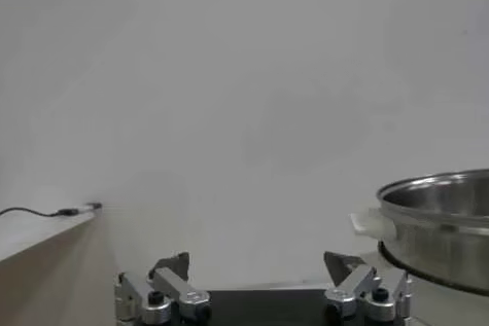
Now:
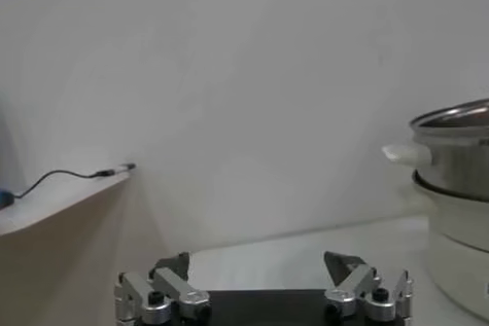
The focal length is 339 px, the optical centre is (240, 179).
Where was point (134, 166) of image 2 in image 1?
[100, 205]
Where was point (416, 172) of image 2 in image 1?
[382, 243]
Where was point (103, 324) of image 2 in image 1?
out of view
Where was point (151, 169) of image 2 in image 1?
[118, 210]
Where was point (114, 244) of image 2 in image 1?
[70, 286]
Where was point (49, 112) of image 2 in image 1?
[16, 144]
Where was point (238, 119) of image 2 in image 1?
[211, 168]
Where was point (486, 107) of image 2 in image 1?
[449, 180]
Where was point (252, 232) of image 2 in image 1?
[217, 283]
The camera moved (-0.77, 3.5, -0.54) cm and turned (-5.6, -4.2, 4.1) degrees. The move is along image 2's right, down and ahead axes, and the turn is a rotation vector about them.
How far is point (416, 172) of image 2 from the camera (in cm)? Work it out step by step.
Match in image 1: (382, 243)
Lens distortion: small
With the camera's turn undone = (382, 243) rotated by (5.6, 4.2, -4.1) degrees = (413, 199)
Disparity in y = 199 - 172 = 27 px
Pixels from centre = 199 - 179 = 20 px
Depth = (focal length × move down - pixels from centre × move ahead) / disparity = (339 × 3.5 - 20 × (-0.54)) / 27 = (1186.5 - (-10.8)) / 27 = 1197.3 / 27 = 44.3 cm
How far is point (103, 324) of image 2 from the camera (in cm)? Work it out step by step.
Match in image 1: out of view, so can't triangulate
Estimated depth ≈ 83.9 cm
